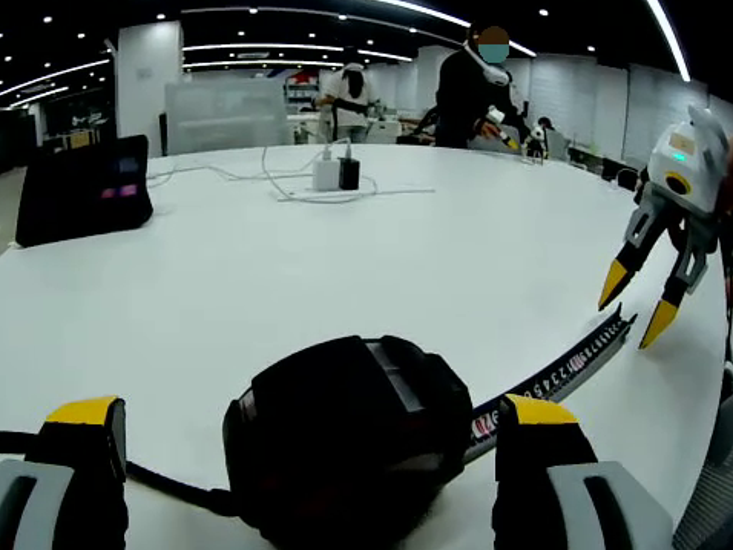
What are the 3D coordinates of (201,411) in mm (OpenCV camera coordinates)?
(-91, 81, 157)

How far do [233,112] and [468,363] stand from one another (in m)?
1.16

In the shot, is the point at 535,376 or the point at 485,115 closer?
the point at 535,376

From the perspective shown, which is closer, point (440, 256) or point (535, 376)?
point (535, 376)

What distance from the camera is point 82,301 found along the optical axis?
0.700 feet

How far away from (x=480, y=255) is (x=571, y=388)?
214 mm

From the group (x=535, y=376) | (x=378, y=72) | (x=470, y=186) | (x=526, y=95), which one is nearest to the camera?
(x=535, y=376)

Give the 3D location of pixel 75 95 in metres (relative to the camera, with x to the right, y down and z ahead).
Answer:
(-4.777, -2.982, 3.122)

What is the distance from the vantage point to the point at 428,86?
228.99 inches

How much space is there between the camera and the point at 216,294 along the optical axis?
257 millimetres

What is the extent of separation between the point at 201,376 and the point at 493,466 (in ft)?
0.60

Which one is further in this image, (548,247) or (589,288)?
(548,247)

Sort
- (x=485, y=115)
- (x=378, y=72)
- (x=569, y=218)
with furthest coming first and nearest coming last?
(x=378, y=72) → (x=485, y=115) → (x=569, y=218)

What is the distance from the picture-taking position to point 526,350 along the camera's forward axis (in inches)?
9.01

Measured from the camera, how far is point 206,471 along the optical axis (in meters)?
0.12

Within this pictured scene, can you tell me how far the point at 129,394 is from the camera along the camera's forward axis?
15.1 cm

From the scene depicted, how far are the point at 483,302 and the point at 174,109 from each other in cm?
115.4

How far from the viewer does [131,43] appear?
9.905 ft

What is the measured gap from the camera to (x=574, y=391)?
188mm

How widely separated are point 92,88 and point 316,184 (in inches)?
239.04

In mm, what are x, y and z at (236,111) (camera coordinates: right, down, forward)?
(-459, -598, 1002)

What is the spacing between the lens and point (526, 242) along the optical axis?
1.390ft

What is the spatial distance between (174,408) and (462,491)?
165mm
